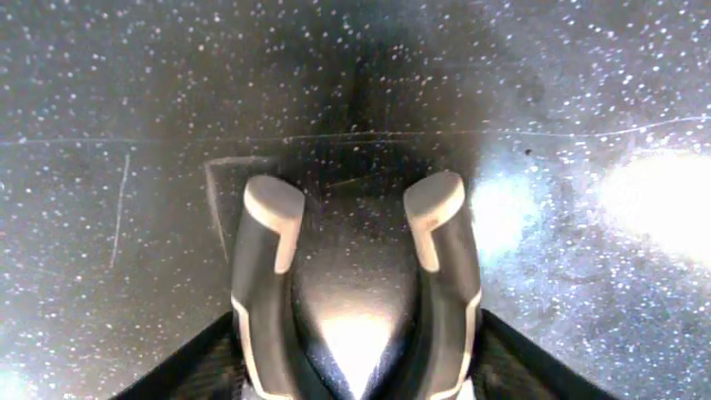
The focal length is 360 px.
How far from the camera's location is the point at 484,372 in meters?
0.077

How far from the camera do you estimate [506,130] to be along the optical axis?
0.260 feet

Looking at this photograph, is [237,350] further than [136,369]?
No

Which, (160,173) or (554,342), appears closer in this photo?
(160,173)

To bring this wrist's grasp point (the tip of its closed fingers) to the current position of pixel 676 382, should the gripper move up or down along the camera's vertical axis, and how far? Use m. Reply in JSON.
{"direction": "down", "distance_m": 0.019}

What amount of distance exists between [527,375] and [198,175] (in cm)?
7.7

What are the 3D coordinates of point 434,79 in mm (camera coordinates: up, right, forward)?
(25, 18, 75)

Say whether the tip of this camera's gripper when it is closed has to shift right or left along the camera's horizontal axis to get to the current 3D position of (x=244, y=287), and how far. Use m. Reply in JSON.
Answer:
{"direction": "left", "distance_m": 0.022}

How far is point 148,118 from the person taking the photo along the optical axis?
0.249 ft

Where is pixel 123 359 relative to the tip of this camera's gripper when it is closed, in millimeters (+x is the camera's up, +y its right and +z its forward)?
(-8, -62, 2)

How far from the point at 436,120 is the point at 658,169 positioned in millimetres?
54

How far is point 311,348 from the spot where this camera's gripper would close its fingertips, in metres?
0.011

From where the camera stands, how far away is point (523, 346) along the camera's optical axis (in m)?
0.070

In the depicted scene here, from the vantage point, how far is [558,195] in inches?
3.34

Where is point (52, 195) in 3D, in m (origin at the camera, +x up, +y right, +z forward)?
(0.001, -0.067, 0.081)

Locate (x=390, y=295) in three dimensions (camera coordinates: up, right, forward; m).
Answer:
(-0.024, 0.011, 0.093)

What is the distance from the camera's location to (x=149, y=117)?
0.249 ft

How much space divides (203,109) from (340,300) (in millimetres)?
56

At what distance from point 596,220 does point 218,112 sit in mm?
92

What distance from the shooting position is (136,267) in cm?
8.8

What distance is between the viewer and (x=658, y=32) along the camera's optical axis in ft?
0.239

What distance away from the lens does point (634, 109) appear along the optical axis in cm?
7.8

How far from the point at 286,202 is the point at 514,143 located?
0.171 ft
